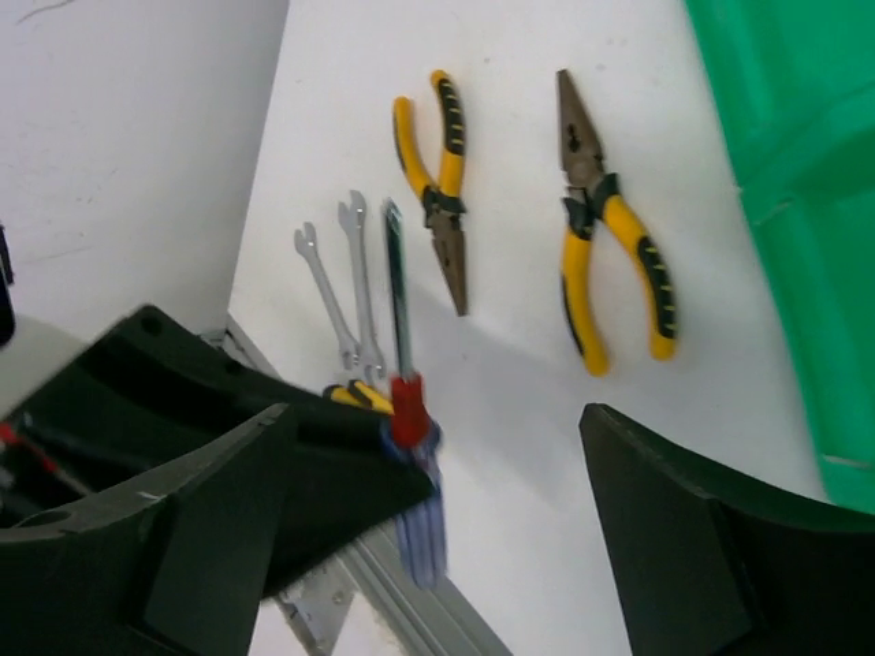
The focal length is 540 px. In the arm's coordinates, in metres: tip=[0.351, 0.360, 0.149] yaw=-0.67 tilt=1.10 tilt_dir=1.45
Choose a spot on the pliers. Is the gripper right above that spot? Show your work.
Pliers: pixel (594, 198)
Where the gripper would land: (676, 382)
Error right in the image ≈ -0.033 m
Error up in the image ≈ 0.093 m
Image right, in the arm's axes = (cos(yaw), sin(yaw)) = (cos(-0.67), sin(-0.67)) = (0.784, -0.621)
Image up, in the arm's axes = (-sin(yaw), cos(yaw)) = (0.621, 0.784)
Move = error right × image right + error up × image up = -0.033 × (0.784, -0.621) + 0.093 × (0.621, 0.784) = (0.032, 0.093) m
Goal = tip + move = (0.351, 0.360) + (0.032, 0.093) = (0.383, 0.453) m
Length of the move = √(0.032² + 0.093²) = 0.098 m
Lined up (within 0.02 m)? 0.098 ≥ 0.02, so no
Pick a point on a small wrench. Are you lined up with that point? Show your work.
Small wrench: pixel (305, 239)
Where the gripper would land: (676, 382)
Error right in the image ≈ -0.331 m
Error up in the image ≈ 0.117 m
Image right, in the arm's axes = (cos(yaw), sin(yaw)) = (cos(-0.67), sin(-0.67)) = (0.784, -0.621)
Image up, in the arm's axes = (-sin(yaw), cos(yaw)) = (0.621, 0.784)
Move = error right × image right + error up × image up = -0.331 × (0.784, -0.621) + 0.117 × (0.621, 0.784) = (-0.187, 0.297) m
Goal = tip + move = (0.351, 0.360) + (-0.187, 0.297) = (0.164, 0.657) m
Length of the move = √((-0.187)² + 0.297²) = 0.351 m
Lined up (within 0.02 m)? 0.351 ≥ 0.02, so no
